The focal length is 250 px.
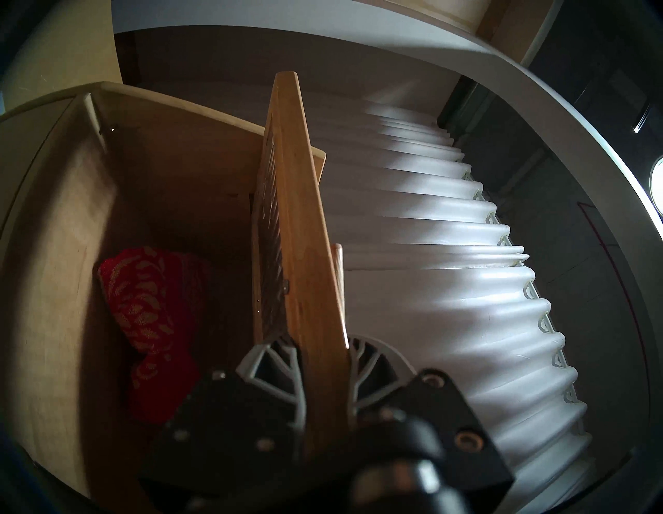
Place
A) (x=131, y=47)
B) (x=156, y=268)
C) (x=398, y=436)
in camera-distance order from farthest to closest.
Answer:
(x=131, y=47)
(x=156, y=268)
(x=398, y=436)

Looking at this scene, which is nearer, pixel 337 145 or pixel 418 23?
pixel 418 23

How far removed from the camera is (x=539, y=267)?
247.4 centimetres

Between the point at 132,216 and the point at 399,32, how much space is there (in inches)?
67.62

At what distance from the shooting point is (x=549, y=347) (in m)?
1.39

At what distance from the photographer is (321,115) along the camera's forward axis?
6.836ft

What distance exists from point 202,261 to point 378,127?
2.30 m

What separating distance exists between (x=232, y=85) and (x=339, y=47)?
3.373ft

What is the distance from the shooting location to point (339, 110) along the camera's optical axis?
2.24 m

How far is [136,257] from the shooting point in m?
0.22

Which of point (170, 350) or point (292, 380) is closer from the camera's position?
point (292, 380)

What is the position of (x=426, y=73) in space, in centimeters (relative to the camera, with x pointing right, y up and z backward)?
(105.9, 195.0, -245.0)

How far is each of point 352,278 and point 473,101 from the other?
2.81m

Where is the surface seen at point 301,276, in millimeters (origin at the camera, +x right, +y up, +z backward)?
(-12, -10, -117)

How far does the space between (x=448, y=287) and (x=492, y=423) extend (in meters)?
0.74

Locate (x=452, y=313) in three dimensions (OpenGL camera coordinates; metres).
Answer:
(0.684, -0.323, -1.337)

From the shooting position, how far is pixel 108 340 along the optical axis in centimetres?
20.7

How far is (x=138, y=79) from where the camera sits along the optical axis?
5.883ft

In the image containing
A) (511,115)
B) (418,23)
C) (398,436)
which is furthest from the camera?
(511,115)

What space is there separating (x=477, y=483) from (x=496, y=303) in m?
1.77

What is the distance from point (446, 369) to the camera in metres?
1.17

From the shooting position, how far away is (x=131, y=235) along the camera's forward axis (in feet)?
0.89

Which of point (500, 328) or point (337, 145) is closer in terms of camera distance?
point (500, 328)
